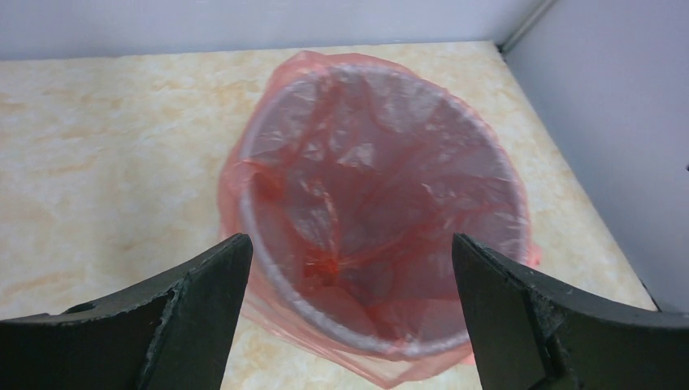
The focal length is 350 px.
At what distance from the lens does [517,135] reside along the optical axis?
0.775m

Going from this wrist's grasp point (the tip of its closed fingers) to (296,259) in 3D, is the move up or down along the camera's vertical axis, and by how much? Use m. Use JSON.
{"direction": "down", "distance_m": 0.025}

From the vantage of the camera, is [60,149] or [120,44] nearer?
[60,149]

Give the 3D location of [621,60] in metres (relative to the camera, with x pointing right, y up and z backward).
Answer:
(0.562, 0.278, -0.718)

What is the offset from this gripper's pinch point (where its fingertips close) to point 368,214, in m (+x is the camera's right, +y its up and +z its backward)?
(0.024, -0.007, -0.309)

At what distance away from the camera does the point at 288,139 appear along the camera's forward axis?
0.269 metres

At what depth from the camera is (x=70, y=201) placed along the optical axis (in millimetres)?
440

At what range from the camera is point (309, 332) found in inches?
9.09

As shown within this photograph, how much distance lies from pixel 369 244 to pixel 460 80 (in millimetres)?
513

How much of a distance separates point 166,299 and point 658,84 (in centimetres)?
90.7

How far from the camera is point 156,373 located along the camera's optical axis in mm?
78

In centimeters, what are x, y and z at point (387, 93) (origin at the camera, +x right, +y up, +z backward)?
(3.5, 9.6, -33.1)

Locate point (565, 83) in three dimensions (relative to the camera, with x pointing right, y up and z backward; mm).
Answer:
(511, 266, -827)

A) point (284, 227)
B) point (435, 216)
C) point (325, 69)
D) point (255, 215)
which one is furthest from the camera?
point (435, 216)

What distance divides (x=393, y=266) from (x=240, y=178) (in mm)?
236

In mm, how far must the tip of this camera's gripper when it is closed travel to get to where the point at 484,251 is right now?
55

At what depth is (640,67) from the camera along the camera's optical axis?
694 mm

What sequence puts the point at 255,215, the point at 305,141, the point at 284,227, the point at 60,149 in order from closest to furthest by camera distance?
the point at 255,215
the point at 284,227
the point at 305,141
the point at 60,149

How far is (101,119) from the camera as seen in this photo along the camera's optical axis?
49.5cm

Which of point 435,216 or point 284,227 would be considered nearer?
point 284,227

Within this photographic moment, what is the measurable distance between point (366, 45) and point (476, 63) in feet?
0.927

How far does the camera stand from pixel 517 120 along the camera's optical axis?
79.7 cm

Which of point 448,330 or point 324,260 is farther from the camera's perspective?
point 324,260

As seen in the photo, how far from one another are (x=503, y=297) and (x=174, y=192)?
1.587ft

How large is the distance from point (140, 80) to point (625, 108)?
3.029 ft

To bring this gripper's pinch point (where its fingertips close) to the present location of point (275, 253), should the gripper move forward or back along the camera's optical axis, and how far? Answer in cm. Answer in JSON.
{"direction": "forward", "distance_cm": 7.9}

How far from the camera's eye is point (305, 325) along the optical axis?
221 millimetres
